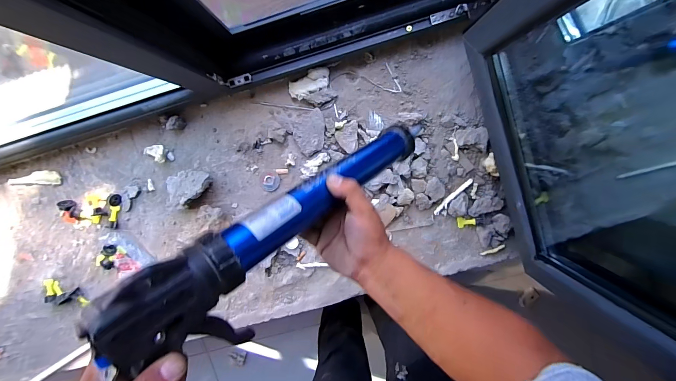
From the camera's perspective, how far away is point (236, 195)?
78.3cm

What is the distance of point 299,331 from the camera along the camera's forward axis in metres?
1.440

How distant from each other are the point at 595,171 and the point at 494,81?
37.0 cm

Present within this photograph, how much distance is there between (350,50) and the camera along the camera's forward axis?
69.3 cm

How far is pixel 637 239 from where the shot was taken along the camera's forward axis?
0.763m

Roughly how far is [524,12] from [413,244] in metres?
0.518

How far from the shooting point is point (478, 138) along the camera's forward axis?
715mm

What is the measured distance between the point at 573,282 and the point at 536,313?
0.889 m

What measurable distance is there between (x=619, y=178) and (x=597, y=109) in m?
0.189

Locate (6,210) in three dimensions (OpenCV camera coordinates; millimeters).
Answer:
(-883, 53, 841)

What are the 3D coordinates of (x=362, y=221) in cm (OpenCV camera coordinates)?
(3.0, 3.8, 38.5)

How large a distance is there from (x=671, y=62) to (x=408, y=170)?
448mm

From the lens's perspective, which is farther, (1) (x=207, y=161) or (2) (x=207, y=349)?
(2) (x=207, y=349)

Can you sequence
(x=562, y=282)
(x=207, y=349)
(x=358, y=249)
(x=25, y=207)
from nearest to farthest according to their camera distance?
(x=358, y=249) → (x=562, y=282) → (x=25, y=207) → (x=207, y=349)

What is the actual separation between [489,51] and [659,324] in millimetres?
475

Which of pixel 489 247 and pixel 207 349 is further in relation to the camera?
pixel 207 349

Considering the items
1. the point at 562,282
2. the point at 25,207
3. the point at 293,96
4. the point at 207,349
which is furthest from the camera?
the point at 207,349

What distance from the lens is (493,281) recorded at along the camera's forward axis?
134.0 centimetres

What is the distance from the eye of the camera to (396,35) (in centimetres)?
68.5

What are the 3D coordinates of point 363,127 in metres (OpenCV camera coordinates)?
(0.058, -0.147, 0.737)

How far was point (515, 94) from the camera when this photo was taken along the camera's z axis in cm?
70.9

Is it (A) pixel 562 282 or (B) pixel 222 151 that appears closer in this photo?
(A) pixel 562 282

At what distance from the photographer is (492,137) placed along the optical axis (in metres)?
0.655
